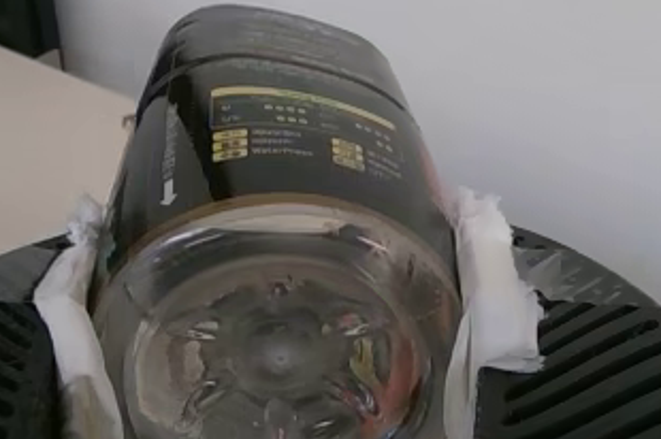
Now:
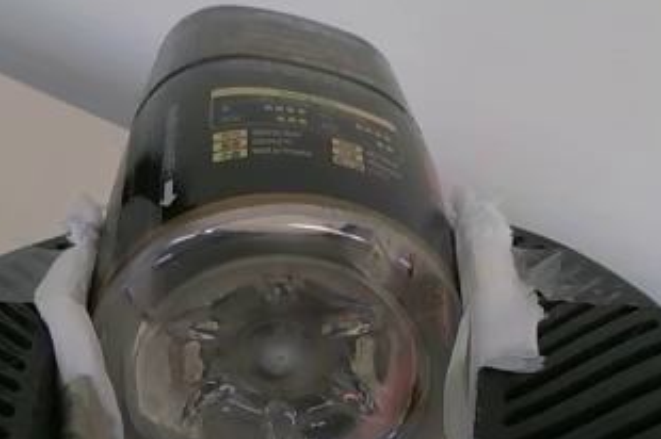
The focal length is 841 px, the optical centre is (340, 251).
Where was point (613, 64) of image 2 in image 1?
out of view
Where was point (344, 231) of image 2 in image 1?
moved
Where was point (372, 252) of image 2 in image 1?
moved
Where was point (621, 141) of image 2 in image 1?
out of view
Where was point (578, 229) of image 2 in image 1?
out of view
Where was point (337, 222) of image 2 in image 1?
moved
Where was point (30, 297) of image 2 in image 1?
on the gripper
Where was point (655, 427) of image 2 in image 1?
on the gripper
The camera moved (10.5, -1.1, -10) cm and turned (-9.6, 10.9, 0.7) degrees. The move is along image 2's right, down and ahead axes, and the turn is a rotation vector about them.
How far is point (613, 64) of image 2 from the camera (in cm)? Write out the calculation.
Match in image 1: out of view, so can't triangulate
Depth ≈ 44.3 cm
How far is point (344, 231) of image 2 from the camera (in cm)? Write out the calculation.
Match in image 1: it moved, so can't triangulate
Depth ≈ 10.8 cm
